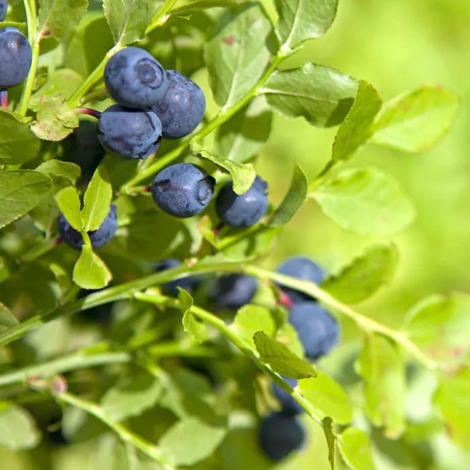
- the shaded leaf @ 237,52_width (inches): 0.3
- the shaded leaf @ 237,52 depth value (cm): 12.8
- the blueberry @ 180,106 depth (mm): 112
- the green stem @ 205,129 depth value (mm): 117
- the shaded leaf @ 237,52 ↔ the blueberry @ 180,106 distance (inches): 0.8
